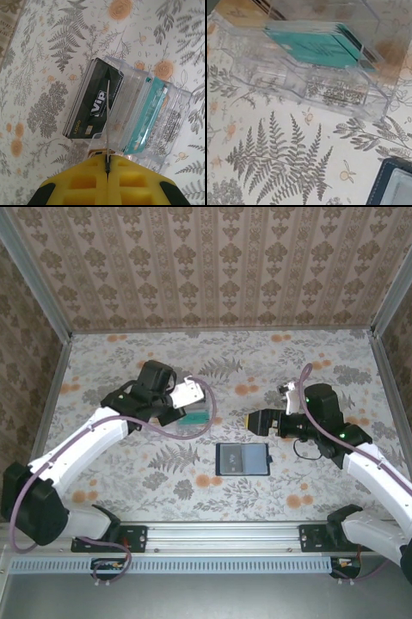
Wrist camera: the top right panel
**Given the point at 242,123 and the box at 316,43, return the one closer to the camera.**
box at 316,43

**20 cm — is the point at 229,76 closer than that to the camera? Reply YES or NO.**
NO

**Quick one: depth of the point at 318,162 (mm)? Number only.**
345

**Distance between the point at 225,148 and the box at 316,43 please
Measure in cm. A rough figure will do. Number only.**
21

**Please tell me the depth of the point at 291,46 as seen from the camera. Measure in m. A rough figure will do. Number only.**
0.33

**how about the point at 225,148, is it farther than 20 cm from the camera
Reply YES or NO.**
YES

